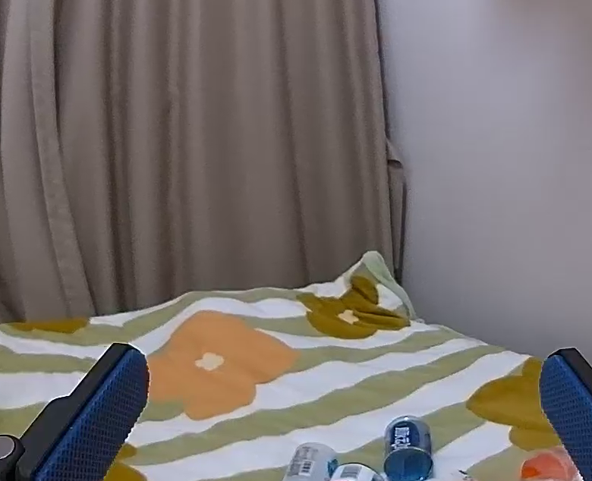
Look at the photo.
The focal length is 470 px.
Depth check: which is nearer the camera, the surface at (448, 314) or the surface at (354, 432)?
The surface at (354, 432).
Can you tell me whether the surface at (19, 9) or the surface at (78, 453) is closer to the camera?
The surface at (78, 453).
camera to the surface at (68, 439) longer than camera to the surface at (378, 392)?
No.
Any idea how far the surface at (521, 84) is from the surface at (378, 392)? I need it in centimeters. No need to be exact.
68 cm.
